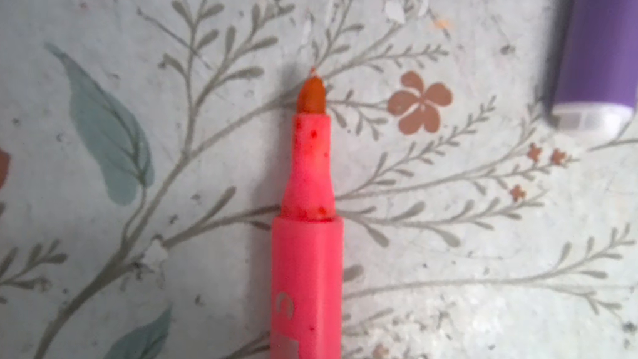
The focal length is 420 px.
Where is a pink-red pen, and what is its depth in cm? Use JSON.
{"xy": [306, 287], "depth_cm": 8.1}
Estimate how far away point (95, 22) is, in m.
0.08
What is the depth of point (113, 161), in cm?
8.7
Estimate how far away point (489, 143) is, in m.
0.10
